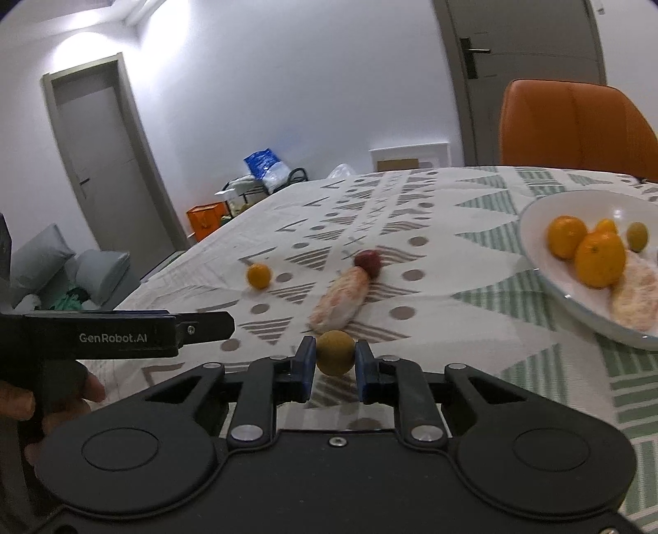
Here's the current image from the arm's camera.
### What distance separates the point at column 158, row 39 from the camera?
roughly 166.9 cm

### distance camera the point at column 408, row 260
roughly 26.5 cm

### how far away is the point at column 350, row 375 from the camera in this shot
roughly 17.8 cm

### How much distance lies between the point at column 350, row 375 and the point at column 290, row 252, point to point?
roughly 17.6 cm

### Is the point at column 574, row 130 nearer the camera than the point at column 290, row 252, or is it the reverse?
the point at column 290, row 252

